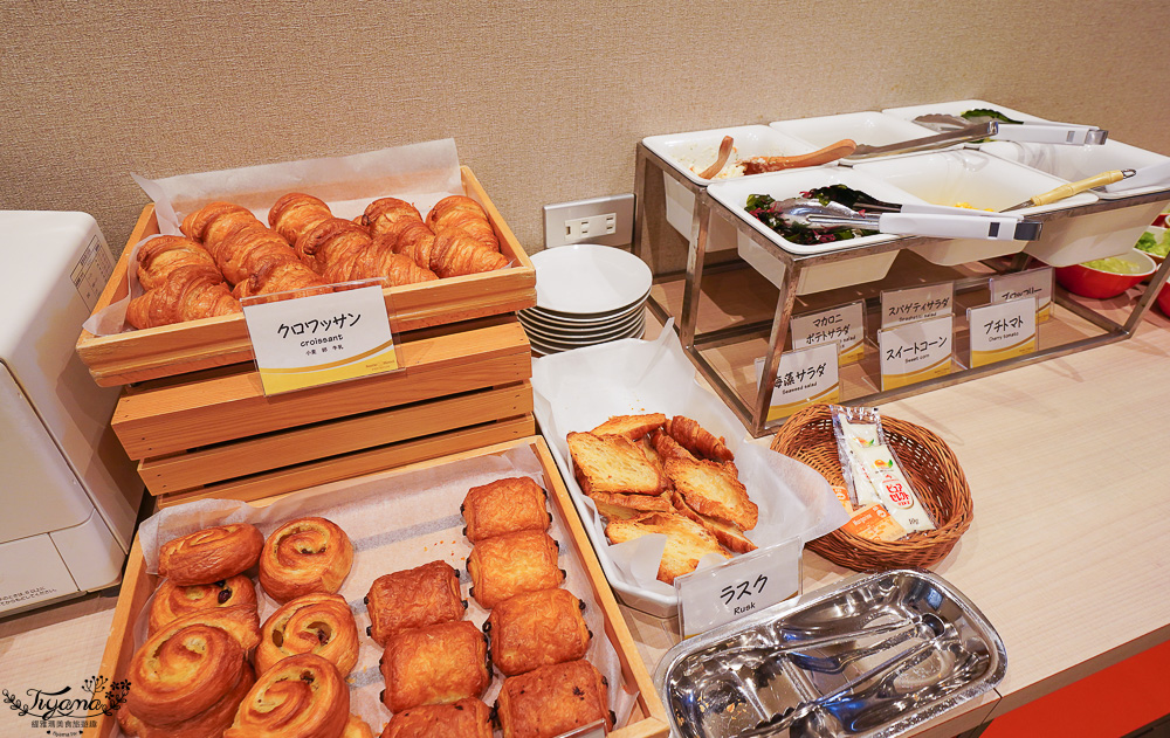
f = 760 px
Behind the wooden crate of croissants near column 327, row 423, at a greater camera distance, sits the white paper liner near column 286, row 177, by 12 centimeters.
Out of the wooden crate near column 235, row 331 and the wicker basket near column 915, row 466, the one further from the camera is the wicker basket.
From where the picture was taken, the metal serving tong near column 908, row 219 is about 73 centimeters away.
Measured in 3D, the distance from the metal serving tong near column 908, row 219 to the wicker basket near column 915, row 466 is 25 centimeters.
